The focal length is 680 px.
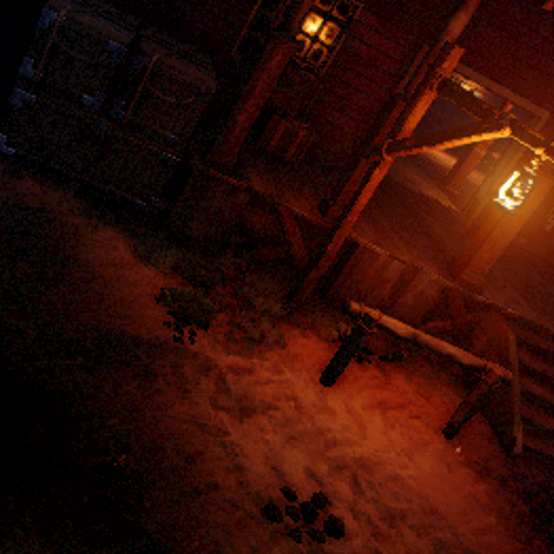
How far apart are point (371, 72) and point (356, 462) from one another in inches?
250

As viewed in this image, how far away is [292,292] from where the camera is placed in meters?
7.85

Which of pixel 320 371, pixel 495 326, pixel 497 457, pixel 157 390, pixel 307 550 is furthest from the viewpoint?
pixel 495 326

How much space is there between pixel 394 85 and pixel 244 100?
12.5ft

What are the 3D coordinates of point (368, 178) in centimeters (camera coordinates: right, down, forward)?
(94, -106, 728)

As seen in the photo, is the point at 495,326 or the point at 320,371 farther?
the point at 495,326

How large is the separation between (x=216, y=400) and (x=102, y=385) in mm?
1076

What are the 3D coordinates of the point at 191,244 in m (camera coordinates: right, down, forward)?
(-1.08, -0.42, 8.20)

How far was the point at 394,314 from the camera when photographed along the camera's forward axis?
900cm

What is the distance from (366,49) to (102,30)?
4.55 m

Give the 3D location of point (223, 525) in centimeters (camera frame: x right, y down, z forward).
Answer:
(-39, 165, 466)

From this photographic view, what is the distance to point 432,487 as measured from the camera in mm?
6508

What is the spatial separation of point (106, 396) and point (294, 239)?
3.88 metres

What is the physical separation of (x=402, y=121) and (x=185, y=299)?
287cm

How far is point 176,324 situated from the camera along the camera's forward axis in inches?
253

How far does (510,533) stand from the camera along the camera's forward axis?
21.6 ft

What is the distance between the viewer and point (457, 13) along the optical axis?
7.47 m

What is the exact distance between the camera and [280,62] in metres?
7.38

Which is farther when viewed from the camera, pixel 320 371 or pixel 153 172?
pixel 153 172

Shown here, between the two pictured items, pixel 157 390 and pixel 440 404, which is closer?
pixel 157 390

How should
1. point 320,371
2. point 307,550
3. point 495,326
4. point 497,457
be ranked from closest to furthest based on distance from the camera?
point 307,550, point 320,371, point 497,457, point 495,326

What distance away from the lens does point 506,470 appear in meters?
7.62

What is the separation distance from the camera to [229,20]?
381 inches
